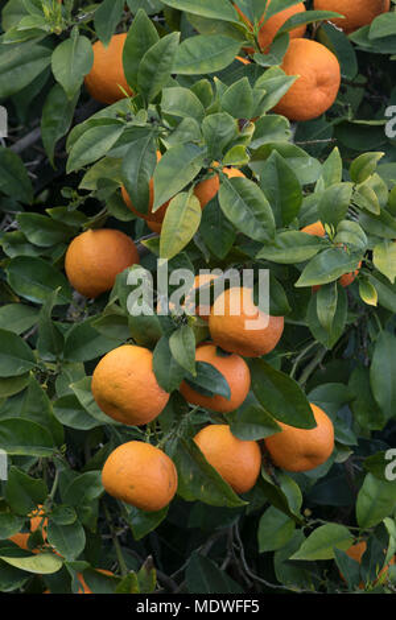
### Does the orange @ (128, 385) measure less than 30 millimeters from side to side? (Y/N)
N.

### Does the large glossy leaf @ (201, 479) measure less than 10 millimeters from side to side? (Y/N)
N.

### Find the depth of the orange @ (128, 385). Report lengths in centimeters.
118.3 centimeters.

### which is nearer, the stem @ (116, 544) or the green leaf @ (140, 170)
The green leaf.

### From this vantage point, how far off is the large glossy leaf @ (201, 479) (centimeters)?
128.0 centimeters.

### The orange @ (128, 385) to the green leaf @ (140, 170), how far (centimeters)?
19.0 centimeters.

